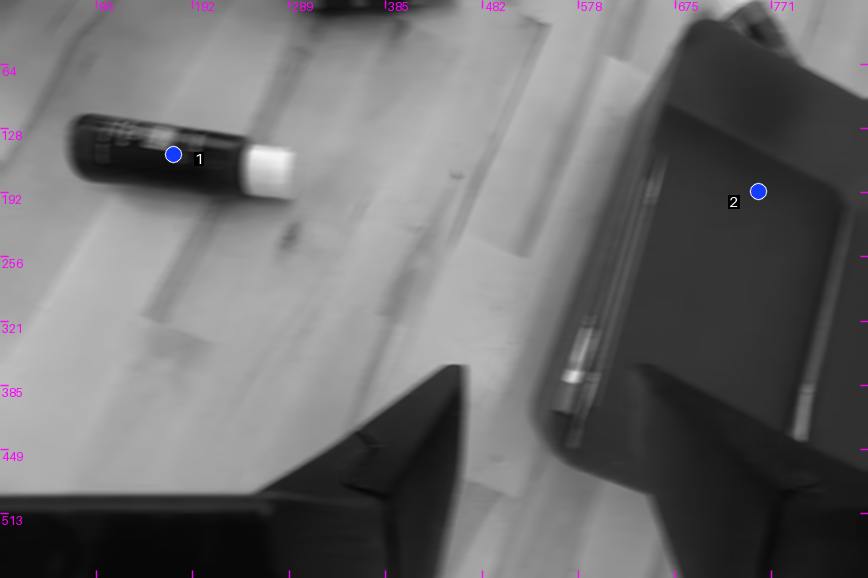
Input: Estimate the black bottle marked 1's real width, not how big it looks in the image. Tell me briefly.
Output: In reality, the black bottle marked 1 is 0.029 m wide.
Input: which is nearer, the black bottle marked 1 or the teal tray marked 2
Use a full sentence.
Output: Between the black bottle marked 1 and the teal tray marked 2, the one that comes first in depth is the black bottle.
